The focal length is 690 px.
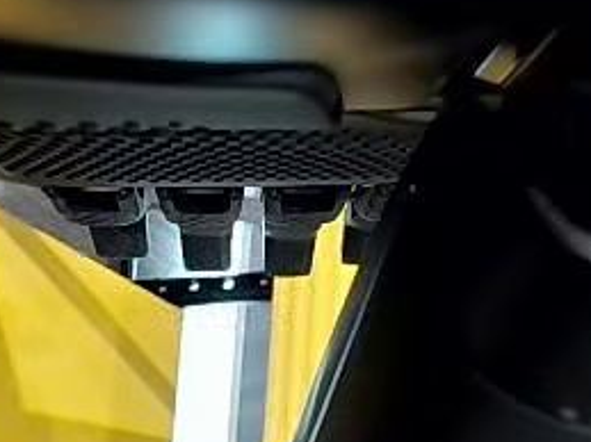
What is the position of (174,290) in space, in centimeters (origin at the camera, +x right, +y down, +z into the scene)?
(-16.3, 9.4, 92.1)

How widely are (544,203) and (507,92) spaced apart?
1.2 centimetres

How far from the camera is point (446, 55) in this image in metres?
0.064

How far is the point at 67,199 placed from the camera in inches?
5.75

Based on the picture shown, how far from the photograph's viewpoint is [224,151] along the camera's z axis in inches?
3.72

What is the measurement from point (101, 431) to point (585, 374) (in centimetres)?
77.5

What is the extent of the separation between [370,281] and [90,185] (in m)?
0.053

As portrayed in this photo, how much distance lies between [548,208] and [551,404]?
0.053ft

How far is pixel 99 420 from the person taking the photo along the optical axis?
0.753m

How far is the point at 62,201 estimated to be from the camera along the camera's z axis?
5.85 inches

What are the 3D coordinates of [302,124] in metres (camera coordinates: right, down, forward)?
(0.001, -0.010, 0.073)

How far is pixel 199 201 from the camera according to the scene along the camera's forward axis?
0.494 feet

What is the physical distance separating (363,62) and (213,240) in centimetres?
11.7

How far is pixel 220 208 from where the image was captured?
0.505 ft

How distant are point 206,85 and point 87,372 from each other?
739mm

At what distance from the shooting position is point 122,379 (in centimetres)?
80.5

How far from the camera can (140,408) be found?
830 millimetres

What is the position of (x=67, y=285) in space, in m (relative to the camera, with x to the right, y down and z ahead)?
(-0.248, 0.070, 0.735)
